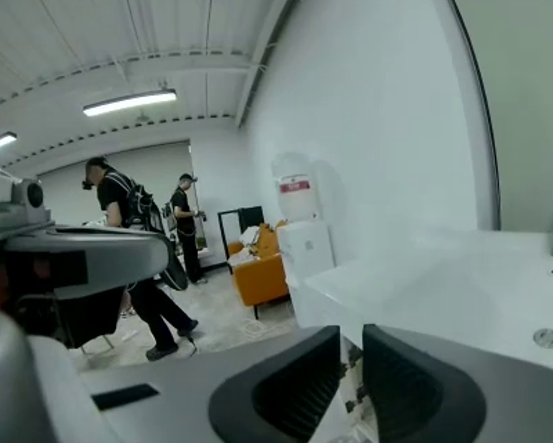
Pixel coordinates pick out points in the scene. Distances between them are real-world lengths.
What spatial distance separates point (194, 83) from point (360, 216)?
124.19 inches

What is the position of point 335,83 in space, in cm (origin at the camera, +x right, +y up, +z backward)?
(30.4, 83.0, -108.7)

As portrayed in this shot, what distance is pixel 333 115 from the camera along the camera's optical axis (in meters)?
1.163

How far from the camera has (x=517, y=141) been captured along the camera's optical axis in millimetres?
362

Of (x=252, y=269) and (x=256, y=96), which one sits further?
(x=256, y=96)

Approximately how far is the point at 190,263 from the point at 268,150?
2449 millimetres

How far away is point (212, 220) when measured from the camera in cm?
429.2

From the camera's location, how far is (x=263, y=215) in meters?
3.853

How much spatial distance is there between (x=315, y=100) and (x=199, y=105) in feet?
9.814

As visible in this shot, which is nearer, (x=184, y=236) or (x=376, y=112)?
(x=376, y=112)

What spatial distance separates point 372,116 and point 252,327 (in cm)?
196.3

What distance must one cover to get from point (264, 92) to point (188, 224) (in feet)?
7.923

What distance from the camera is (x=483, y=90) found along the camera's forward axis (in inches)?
17.19

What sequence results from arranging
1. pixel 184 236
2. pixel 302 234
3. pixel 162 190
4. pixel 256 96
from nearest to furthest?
pixel 302 234
pixel 256 96
pixel 184 236
pixel 162 190

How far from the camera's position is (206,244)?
4.290 meters

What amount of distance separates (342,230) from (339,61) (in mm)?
1047

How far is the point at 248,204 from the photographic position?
435.4 cm

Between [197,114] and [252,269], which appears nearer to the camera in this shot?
[252,269]

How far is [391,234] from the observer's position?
87.1cm

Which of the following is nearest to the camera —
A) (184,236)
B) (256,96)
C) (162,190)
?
(256,96)

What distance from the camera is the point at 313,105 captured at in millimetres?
1391

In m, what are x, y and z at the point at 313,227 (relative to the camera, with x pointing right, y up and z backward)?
(0.247, -0.043, -1.418)

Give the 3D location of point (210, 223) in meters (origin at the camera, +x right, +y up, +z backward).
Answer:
(-1.310, -0.038, -4.284)
